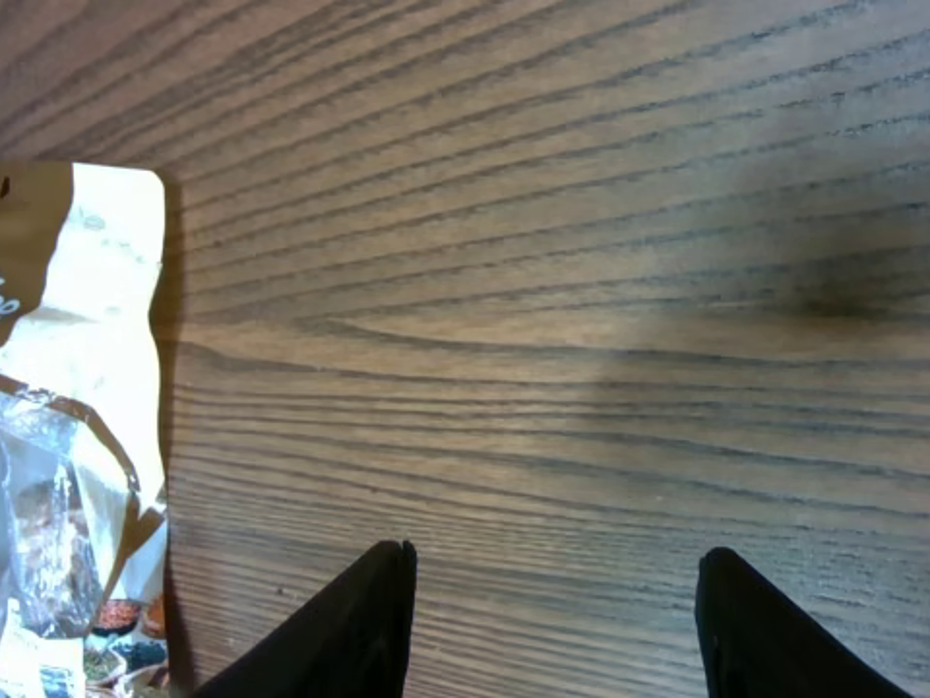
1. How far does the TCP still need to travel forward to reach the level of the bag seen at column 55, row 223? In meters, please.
approx. 0.130 m
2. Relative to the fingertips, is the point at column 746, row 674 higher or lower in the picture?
lower
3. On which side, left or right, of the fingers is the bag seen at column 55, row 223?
left
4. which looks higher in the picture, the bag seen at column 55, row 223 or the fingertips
the bag seen at column 55, row 223
